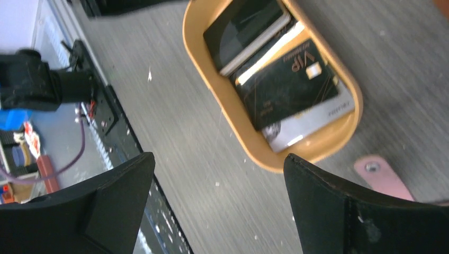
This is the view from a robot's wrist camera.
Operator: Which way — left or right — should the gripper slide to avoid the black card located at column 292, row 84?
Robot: left
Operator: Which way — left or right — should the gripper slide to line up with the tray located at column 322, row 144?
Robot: right
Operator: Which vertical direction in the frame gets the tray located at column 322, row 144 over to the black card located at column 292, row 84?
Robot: up
